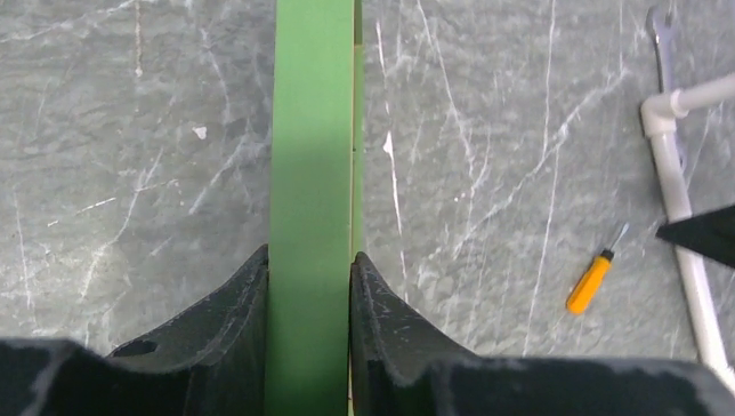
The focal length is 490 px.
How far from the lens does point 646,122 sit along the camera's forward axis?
63.5 centimetres

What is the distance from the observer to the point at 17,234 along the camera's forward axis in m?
0.341

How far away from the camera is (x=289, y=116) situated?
4.65 inches

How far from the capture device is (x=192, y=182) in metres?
0.398

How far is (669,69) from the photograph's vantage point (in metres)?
0.679

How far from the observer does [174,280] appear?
386 mm

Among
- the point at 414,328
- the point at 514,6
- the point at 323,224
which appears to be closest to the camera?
the point at 414,328

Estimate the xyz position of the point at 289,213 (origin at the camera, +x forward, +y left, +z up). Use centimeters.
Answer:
(11.8, 1.9, -0.1)

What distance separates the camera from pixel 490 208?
0.528 m

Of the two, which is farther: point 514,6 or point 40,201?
point 514,6

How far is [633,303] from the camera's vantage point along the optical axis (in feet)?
2.001

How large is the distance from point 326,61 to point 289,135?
0.020 m

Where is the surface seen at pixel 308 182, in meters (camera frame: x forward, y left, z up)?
(0.118, 0.014, 0.006)

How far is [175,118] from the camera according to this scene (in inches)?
15.59

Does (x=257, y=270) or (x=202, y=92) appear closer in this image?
(x=257, y=270)

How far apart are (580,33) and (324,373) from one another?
0.615 meters

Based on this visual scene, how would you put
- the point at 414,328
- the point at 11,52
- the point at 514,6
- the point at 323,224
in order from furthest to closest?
1. the point at 514,6
2. the point at 11,52
3. the point at 323,224
4. the point at 414,328

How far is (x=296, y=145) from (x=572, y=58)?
0.574m

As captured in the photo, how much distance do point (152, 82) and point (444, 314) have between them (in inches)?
13.44

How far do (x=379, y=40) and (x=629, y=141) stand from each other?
1.167ft

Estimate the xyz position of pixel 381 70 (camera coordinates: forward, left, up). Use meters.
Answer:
(0.485, -0.013, 0.135)

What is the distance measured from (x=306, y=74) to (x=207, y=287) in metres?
0.316

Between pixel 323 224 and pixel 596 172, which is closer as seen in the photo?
pixel 323 224
